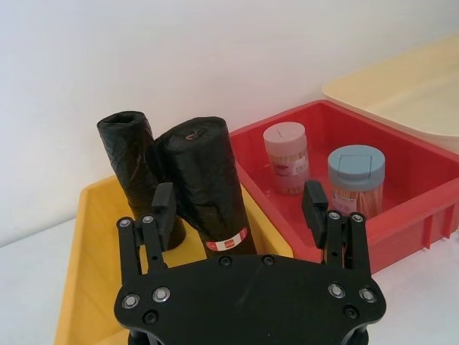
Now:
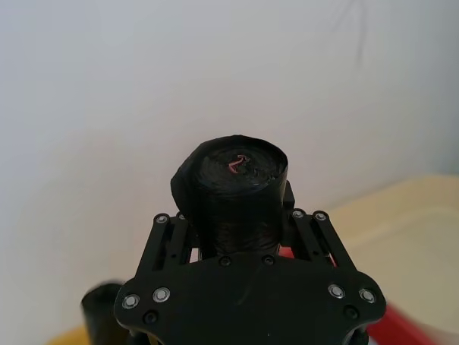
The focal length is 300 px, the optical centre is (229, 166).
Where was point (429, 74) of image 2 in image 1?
out of view
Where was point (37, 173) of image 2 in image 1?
[48, 28]
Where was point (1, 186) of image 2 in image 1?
[19, 40]
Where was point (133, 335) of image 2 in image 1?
on the gripper
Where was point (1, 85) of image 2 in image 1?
out of view
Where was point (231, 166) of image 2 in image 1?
moved
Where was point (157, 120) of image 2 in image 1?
out of view
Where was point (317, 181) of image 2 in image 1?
[333, 43]
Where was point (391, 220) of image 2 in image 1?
[417, 86]
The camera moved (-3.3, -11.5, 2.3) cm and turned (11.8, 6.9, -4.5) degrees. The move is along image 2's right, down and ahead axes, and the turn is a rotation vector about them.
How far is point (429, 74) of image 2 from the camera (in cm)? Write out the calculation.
Same point in image 1: out of view, so can't triangulate
Depth by eye ≈ 56.0 cm
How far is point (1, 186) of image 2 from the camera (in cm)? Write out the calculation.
Same point in image 1: (19, 40)
Lens distortion: small
Without the rotation = (19, 40) rotated by (-11.8, -6.9, 4.5) degrees = (-13, 82)
Disparity in y = 82 − 186 = -104 px
Pixels from centre = 82 − 166 = -84 px
Depth = (focal length × move down − pixels from centre × move ahead) ÷ disparity = (300 × (-11.5) − (-84) × 2.3) ÷ (-104) = (-3450 − (-193.2)) ÷ (-104) = -3256.8 ÷ (-104) = 31.3 cm
